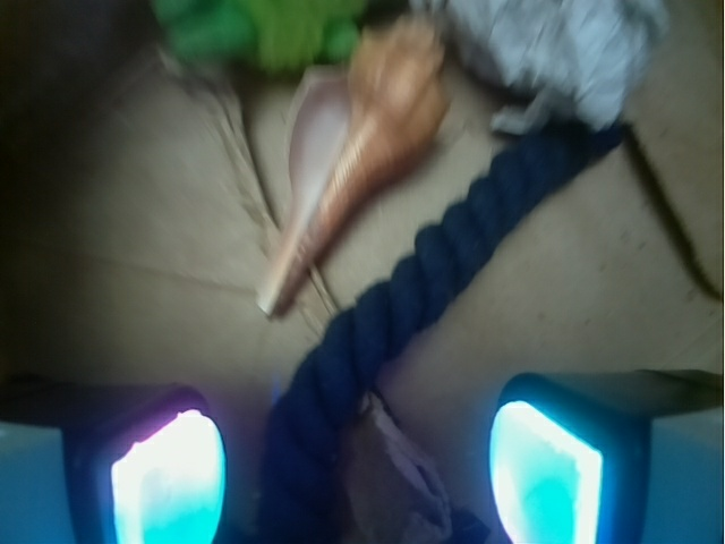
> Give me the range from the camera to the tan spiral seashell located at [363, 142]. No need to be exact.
102 millimeters
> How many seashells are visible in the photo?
There is one seashell visible.
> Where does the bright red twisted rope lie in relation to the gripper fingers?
The twisted rope is dark blue rather than bright red, and its lower part lies between the two gripper fingers.
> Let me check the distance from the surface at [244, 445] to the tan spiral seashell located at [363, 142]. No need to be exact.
93 millimeters
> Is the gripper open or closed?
It is open.
